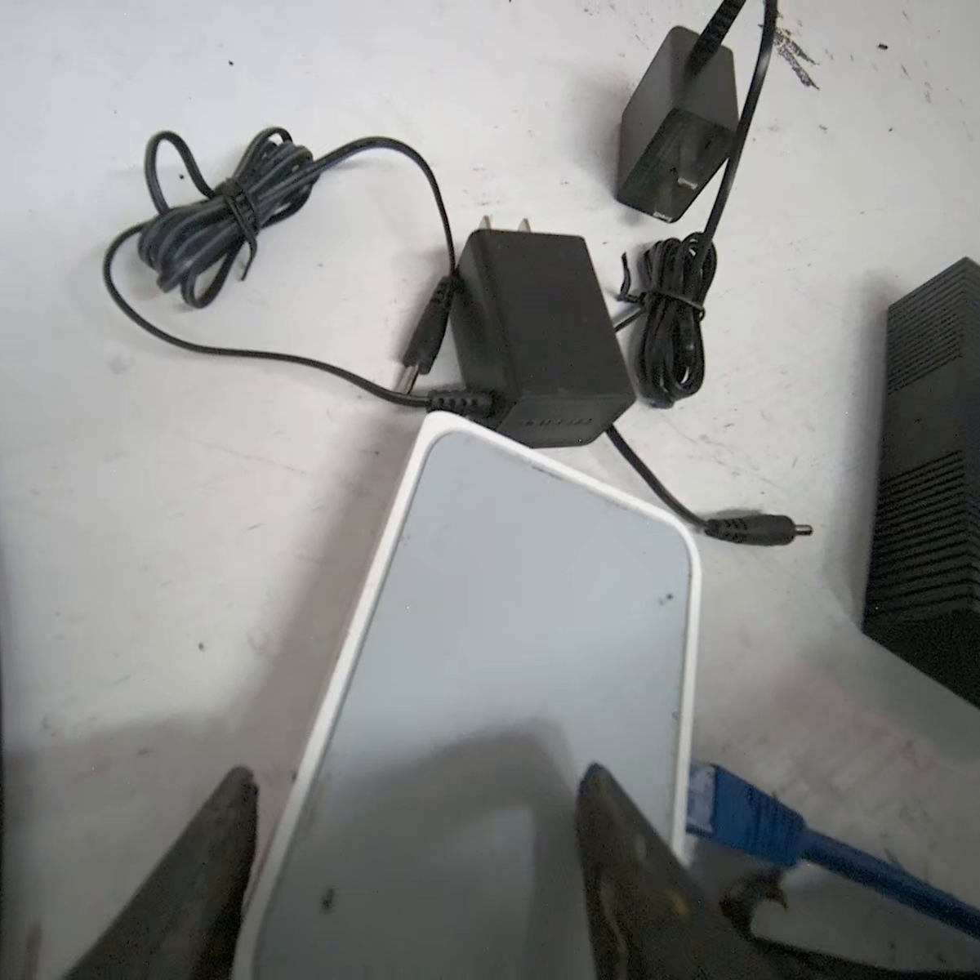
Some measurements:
Which horizontal direction in the frame should the gripper slide to get away from the switch?
Left
In the camera frame, which vertical direction should the end effector take to reach the switch: down or up?
Up
